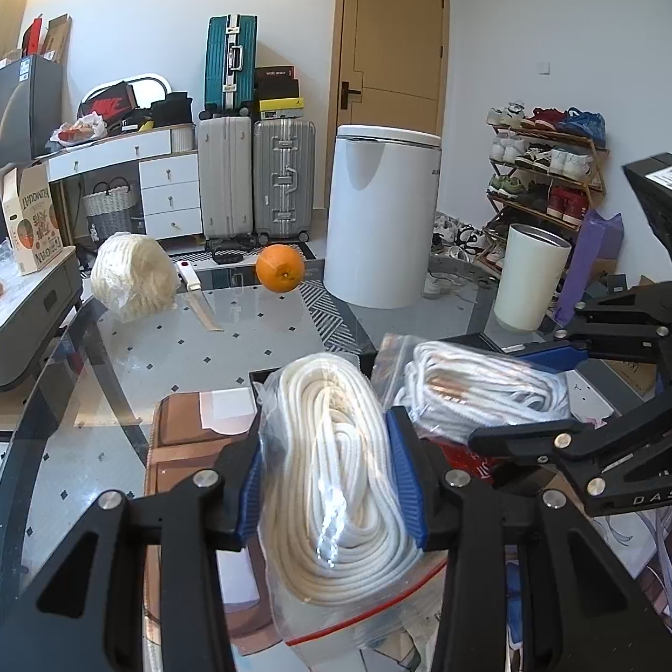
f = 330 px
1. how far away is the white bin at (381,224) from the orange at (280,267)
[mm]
roughly 134 millimeters
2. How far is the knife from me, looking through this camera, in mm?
roughly 409 millimeters
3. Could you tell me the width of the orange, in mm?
roughly 65 millimeters
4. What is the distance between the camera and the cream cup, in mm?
roughly 341 millimeters
